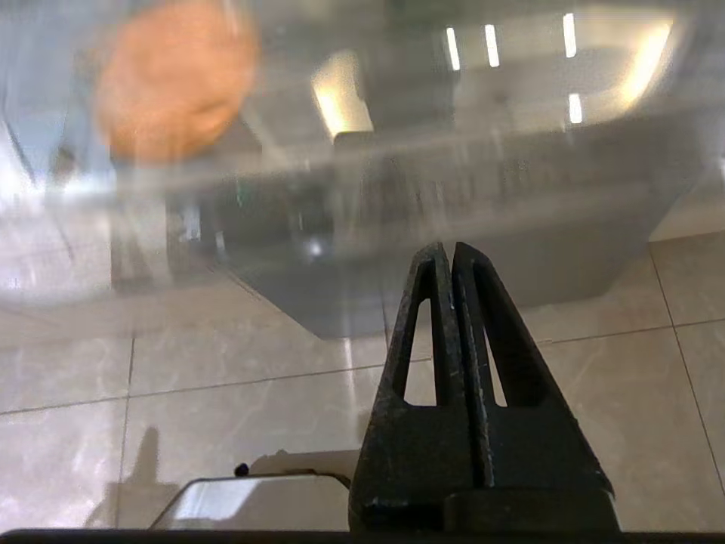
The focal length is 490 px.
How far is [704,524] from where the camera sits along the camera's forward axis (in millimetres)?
775

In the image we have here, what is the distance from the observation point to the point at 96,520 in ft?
3.745

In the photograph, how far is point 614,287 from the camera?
97.5cm

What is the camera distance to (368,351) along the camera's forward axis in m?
1.109

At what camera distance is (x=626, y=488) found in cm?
83.0
